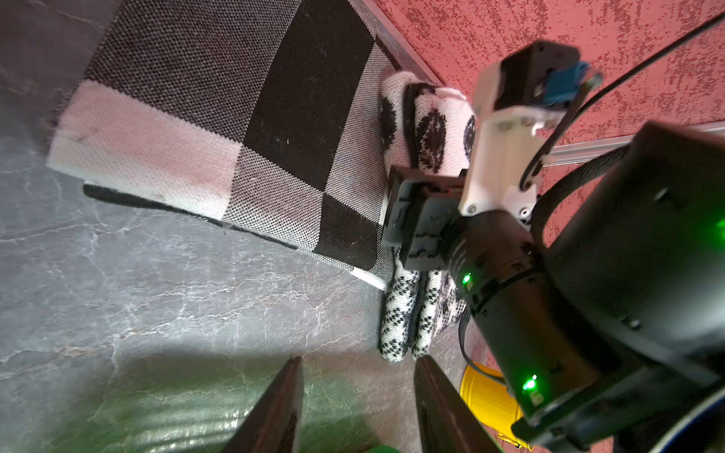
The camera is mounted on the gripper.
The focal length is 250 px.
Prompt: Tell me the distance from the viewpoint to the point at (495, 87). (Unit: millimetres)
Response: 165 millimetres

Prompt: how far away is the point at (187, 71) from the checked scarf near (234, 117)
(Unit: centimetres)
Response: 3.4 centimetres

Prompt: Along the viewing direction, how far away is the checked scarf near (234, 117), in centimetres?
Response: 17.7 centimetres

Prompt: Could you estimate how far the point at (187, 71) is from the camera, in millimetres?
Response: 160 millimetres

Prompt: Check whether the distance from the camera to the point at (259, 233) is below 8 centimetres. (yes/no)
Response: no

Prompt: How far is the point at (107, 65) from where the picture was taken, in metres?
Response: 0.135 metres

